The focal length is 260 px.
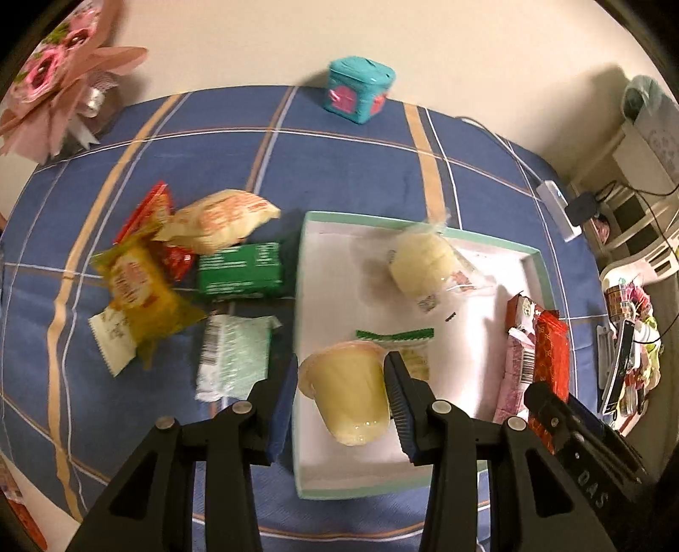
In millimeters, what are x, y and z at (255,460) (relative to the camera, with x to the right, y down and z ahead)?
(-25, 50, 63)

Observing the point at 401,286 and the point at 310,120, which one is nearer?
the point at 401,286

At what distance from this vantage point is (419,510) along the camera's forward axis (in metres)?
0.167

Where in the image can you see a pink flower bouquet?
(64, 68)

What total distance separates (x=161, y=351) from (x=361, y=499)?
0.691 ft

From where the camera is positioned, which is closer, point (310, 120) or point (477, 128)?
point (310, 120)

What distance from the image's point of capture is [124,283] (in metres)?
0.139

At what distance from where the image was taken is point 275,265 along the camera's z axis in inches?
7.98

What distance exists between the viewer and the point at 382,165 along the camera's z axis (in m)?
0.290

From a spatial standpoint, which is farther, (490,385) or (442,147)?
(442,147)

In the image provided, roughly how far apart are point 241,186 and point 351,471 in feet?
0.954

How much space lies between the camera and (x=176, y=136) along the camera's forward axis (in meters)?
0.268

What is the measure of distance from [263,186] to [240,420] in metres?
0.244

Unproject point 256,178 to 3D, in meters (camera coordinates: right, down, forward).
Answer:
(-0.089, -0.124, 0.256)

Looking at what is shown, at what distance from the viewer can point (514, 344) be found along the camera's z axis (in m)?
0.209

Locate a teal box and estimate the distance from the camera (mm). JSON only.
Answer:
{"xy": [360, 89], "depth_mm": 264}

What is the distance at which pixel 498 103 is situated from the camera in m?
0.330

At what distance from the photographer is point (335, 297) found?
22.3 cm

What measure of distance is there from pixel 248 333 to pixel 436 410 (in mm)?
146
